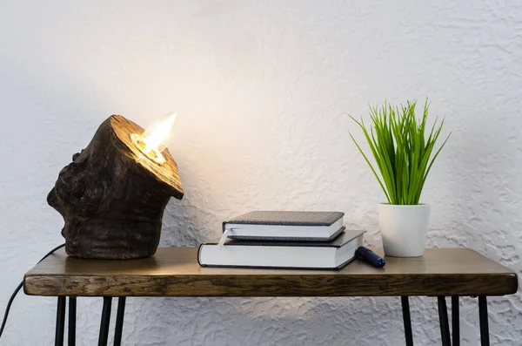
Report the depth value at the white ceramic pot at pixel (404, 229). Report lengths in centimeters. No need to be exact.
about 183 centimeters
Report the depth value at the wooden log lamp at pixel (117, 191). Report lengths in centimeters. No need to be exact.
about 182 centimeters
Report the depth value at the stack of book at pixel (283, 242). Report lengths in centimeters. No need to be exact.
about 174 centimeters
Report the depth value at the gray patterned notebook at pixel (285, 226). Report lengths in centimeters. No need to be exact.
about 175 centimeters
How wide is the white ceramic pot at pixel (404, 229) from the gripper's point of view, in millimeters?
about 95 millimeters
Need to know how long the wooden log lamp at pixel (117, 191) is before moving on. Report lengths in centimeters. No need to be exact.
about 31 centimeters
